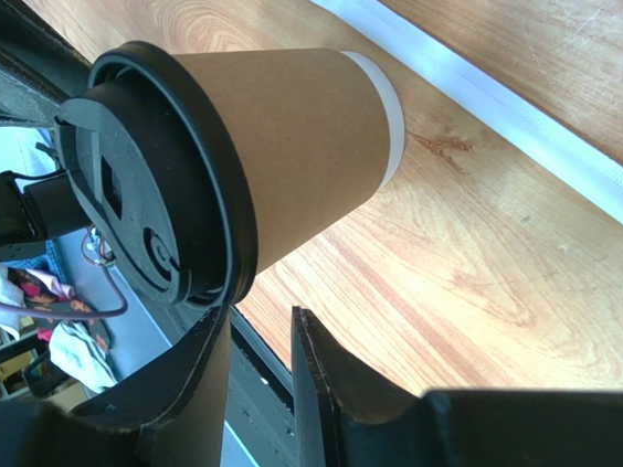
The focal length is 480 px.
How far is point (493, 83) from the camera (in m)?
0.147
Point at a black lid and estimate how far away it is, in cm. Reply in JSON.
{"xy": [149, 159], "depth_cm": 12.5}
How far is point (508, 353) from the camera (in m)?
0.183
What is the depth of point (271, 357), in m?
0.358
